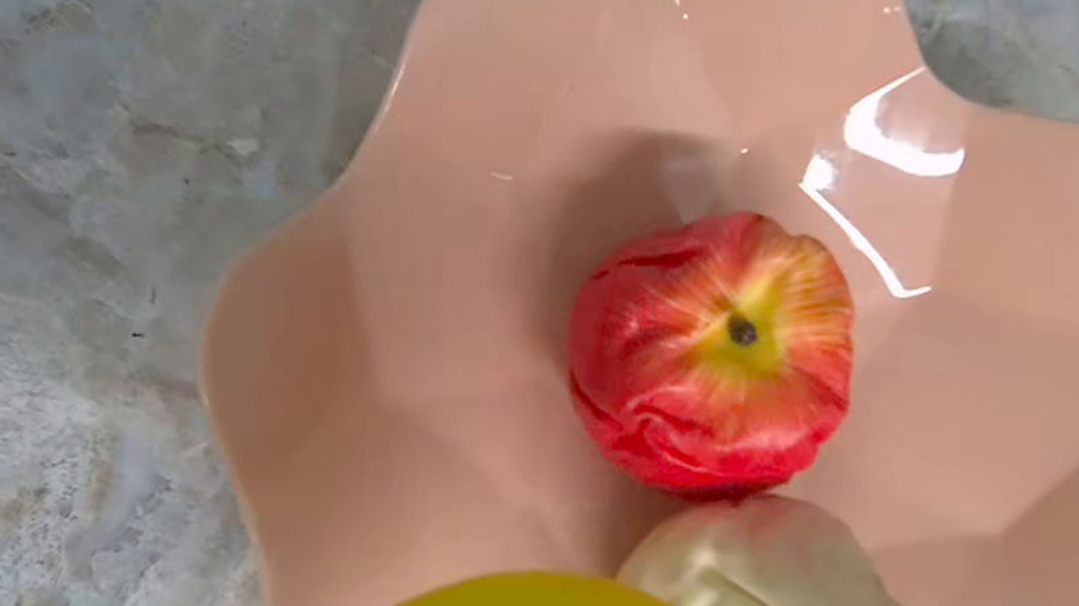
Input: Would the red apple be right of centre in a horizontally flipped copy of this image?
Output: no
Input: Suppose two copies of the red apple slid sideways at the same speed in opposite directions. Which way, right or left, is the one that exits the photo last going?
Output: left
